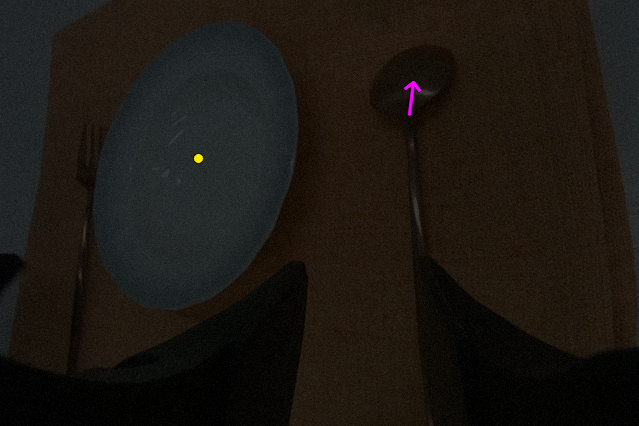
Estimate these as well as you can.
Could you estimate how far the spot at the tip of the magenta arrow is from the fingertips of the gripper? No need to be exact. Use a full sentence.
The spot at the tip of the magenta arrow is located 13 cm from the end effector's fingertips.
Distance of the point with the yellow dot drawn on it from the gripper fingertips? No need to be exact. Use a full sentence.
The straight-line distance between the gripper tips and the point with the yellow dot drawn on it is 22 cm.
